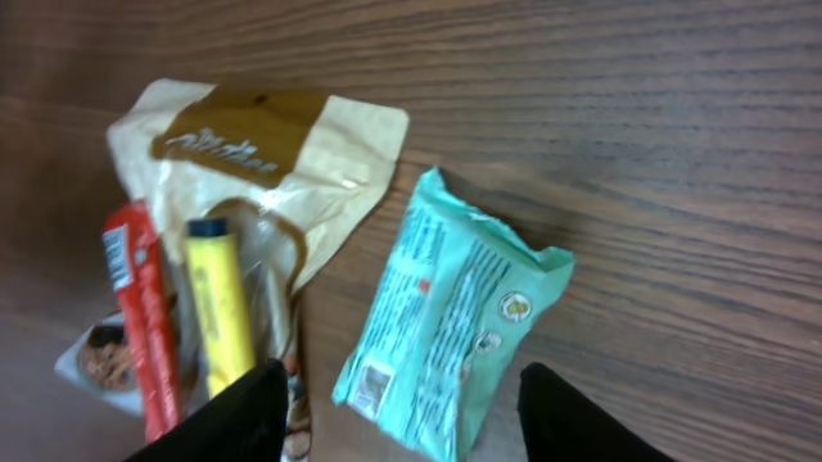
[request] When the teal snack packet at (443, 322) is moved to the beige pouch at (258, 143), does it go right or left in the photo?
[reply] Left
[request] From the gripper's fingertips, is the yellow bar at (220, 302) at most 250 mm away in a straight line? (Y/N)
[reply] Y
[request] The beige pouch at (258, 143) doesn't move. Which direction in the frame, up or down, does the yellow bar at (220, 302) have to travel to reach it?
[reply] Up
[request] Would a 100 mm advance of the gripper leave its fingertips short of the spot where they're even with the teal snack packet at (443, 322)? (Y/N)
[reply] N
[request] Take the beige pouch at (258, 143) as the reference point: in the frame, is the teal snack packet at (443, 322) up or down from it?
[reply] Down
